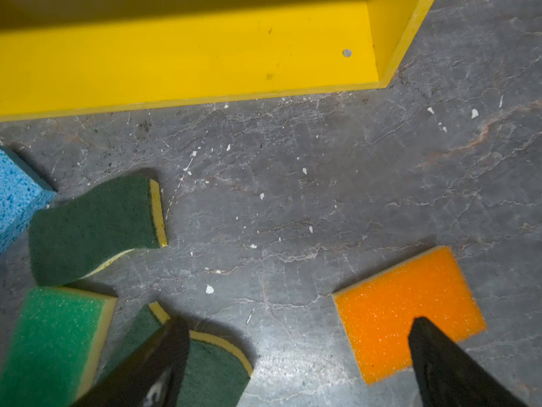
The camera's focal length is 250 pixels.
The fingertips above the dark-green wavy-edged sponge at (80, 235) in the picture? No.
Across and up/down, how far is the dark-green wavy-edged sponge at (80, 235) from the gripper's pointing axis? Left: 8.0 in, down: 2.0 in.
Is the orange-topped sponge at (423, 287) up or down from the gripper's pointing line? Down.
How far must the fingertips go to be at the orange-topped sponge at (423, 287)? About 6.6 in.
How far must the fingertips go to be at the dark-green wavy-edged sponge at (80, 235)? About 9.5 in.
